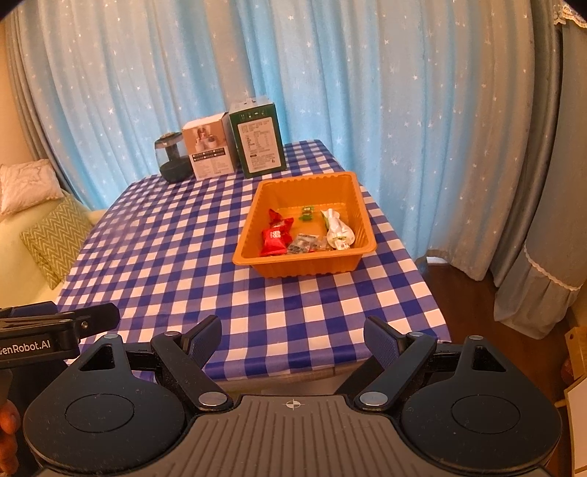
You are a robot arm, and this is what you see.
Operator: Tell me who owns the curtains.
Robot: Can't tell from the photo
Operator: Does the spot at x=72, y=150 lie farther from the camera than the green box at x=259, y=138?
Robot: Yes.
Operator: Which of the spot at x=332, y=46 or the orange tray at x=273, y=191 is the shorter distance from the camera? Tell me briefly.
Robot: The orange tray at x=273, y=191 is closer.
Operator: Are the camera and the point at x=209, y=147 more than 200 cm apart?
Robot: No.
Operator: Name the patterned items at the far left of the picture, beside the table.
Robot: Cushions
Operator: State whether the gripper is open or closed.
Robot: The gripper is open, with its two jaws apart.
